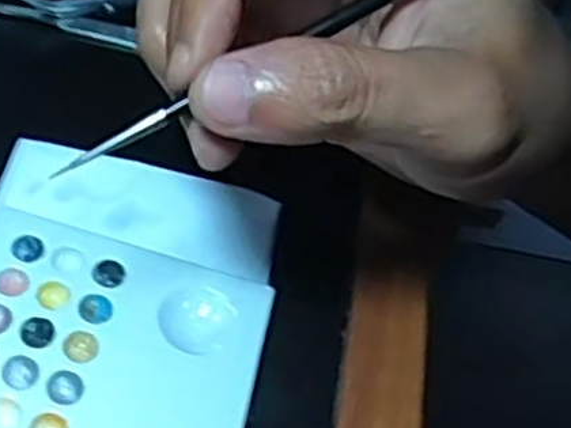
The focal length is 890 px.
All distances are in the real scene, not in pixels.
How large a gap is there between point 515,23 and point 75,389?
15.2 centimetres

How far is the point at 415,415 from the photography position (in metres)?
0.287

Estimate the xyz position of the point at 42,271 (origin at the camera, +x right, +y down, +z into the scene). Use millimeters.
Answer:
(-76, 19, 278)

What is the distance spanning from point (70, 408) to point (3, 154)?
0.337 ft

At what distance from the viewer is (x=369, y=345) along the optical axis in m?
0.297

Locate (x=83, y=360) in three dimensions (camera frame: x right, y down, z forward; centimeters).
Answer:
(-6.0, 4.4, 26.3)

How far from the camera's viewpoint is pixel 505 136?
0.699 ft

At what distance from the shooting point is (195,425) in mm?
259

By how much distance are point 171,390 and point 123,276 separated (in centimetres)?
4.1

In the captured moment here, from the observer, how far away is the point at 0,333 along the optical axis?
0.262 meters

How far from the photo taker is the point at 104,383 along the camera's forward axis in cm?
26.0

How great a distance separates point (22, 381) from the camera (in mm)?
255

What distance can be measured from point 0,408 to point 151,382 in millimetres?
44

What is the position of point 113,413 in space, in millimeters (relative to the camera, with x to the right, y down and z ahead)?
(-49, 57, 256)

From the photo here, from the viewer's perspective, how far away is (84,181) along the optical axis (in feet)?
1.023

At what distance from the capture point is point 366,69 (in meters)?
0.200
